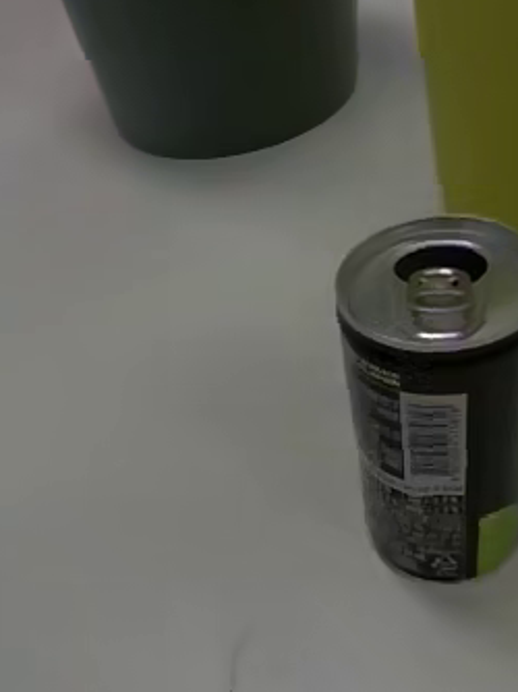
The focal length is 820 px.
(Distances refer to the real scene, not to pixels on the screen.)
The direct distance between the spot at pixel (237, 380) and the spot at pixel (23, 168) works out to 10.1 inches.
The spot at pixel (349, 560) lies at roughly 10.3 inches from the camera.
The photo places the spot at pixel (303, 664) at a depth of 9.3 inches.
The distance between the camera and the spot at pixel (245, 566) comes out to 10.5 inches.
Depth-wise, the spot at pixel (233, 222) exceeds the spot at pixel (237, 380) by 3.6 inches.
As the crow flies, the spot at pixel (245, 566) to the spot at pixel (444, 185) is 7.0 inches.
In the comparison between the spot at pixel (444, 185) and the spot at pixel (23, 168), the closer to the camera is the spot at pixel (444, 185).
